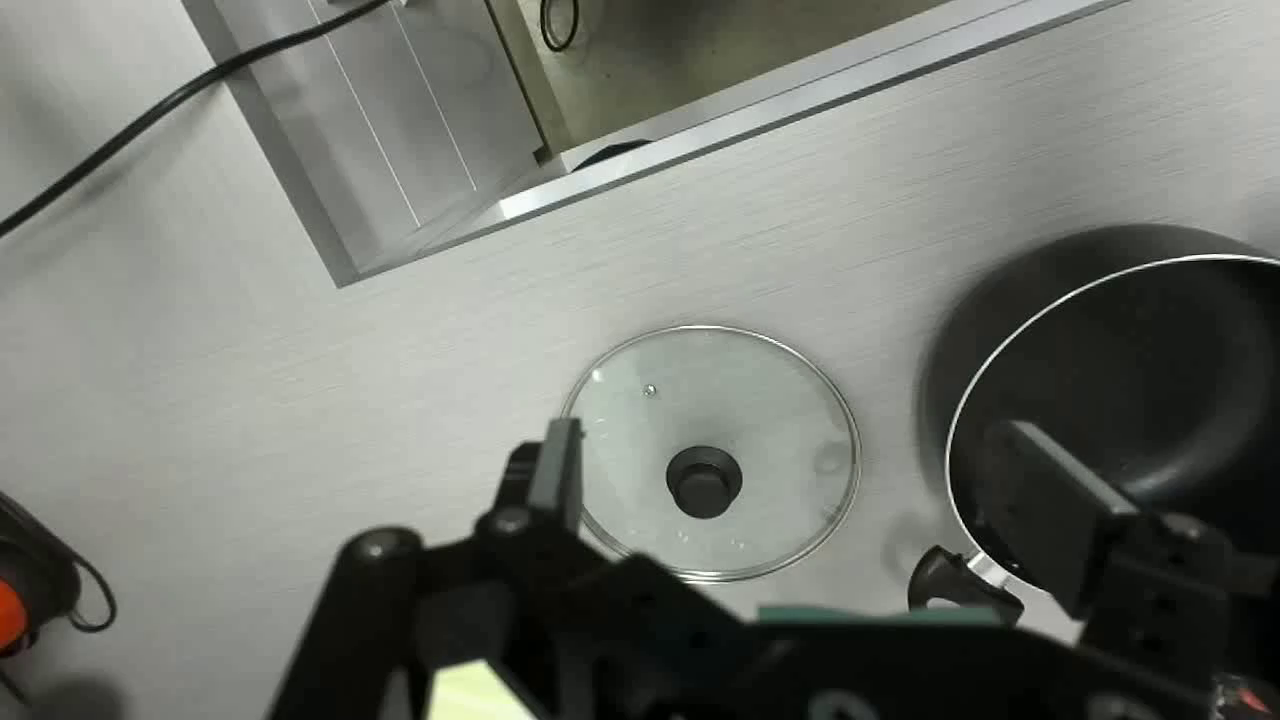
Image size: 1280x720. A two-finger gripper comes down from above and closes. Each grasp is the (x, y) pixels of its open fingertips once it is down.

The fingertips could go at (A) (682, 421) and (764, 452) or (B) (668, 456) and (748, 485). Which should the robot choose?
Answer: B

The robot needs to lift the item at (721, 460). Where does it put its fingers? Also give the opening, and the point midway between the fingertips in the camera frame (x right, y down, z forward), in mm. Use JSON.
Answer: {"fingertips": [[658, 466], [754, 480]], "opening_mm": 76, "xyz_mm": [51, 87, 578]}

